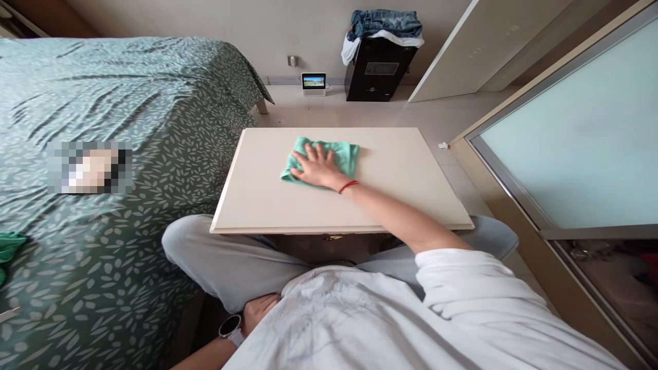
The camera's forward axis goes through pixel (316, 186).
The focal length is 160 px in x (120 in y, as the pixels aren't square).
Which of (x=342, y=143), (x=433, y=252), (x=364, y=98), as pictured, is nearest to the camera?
(x=433, y=252)

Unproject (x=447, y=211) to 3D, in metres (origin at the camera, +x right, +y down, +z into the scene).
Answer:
(0.290, 0.072, 0.352)

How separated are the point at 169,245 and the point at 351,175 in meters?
0.424

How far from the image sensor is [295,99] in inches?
55.37

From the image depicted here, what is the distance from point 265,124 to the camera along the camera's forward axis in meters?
1.333

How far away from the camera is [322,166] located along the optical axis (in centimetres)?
35.9

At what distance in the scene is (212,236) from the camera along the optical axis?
34.0 cm

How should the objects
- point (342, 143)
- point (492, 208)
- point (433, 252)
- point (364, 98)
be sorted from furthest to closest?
point (364, 98) → point (492, 208) → point (342, 143) → point (433, 252)

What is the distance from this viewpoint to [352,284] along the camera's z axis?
354mm

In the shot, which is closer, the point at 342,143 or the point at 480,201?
the point at 342,143

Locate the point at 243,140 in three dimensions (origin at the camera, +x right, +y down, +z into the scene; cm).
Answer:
(-20.8, -17.7, 45.8)

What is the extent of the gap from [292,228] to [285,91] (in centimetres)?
167.2

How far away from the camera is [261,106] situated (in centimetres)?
126.7

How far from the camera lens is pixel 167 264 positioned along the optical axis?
38.7 cm

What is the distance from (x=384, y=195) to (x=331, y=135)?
0.298m

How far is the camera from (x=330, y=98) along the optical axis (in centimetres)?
145.0

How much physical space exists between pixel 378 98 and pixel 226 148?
4.829 feet

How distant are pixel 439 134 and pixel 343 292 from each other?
2.448 meters

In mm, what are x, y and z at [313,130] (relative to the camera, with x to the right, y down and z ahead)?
(-7, -235, 498)

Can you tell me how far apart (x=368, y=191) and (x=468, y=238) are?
0.939ft

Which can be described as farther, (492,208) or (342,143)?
(492,208)

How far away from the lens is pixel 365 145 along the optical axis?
1.483ft

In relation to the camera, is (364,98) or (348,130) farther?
(364,98)
